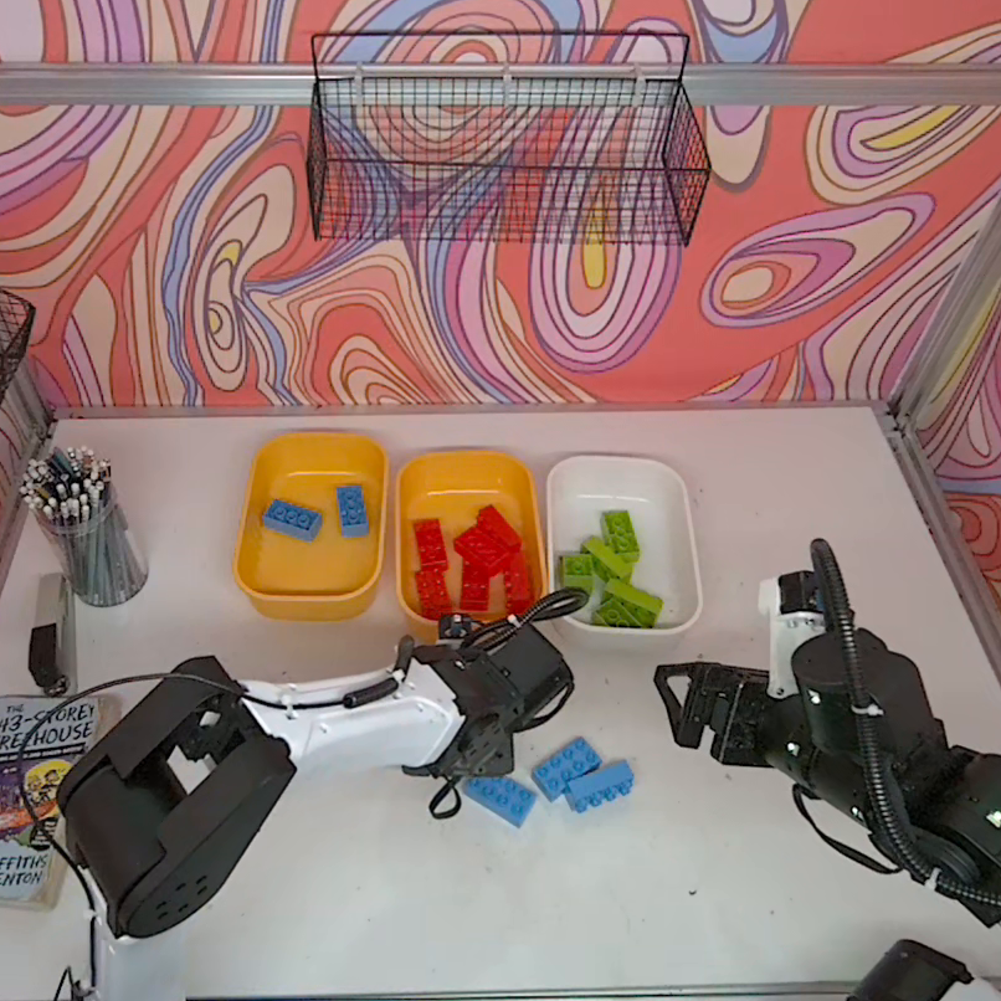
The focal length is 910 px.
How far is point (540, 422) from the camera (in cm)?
128.9
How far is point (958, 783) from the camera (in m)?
0.539
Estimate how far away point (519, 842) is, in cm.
87.6
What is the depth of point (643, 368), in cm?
124.3
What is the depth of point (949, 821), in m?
0.513
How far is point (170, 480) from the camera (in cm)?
127.1
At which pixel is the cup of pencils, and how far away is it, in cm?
(70, 493), 91.5 cm
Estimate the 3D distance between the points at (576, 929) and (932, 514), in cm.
72.6
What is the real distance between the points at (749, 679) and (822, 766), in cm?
7.9
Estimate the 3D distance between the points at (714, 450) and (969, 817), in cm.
75.0
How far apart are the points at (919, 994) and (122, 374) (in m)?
1.102
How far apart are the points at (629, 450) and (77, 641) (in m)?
0.722
